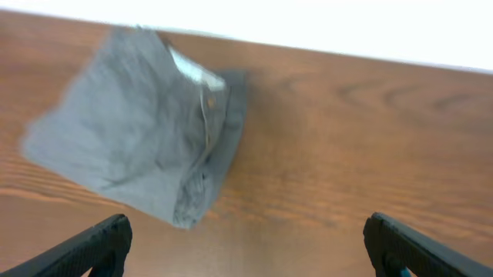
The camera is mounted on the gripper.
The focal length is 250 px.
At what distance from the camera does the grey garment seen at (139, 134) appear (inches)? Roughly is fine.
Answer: 15in.
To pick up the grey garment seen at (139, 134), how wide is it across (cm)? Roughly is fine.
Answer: 25cm.
